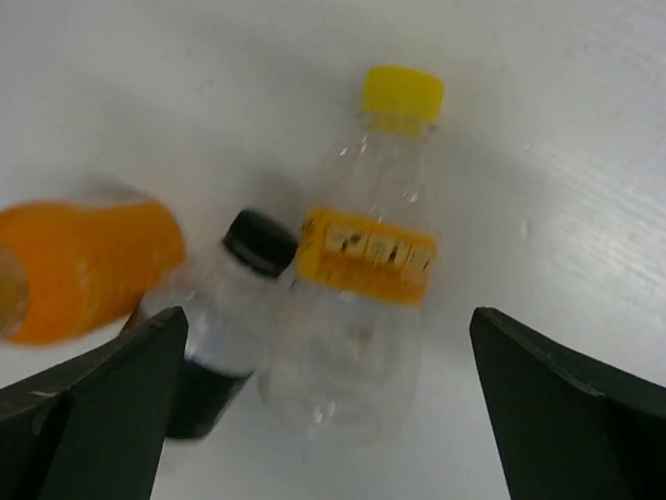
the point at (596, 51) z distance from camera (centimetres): 19.8
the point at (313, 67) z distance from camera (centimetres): 23.1
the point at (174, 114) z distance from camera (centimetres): 25.5
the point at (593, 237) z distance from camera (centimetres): 20.9
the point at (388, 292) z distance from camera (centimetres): 18.6
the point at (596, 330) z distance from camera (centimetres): 21.4
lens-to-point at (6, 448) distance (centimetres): 6.9
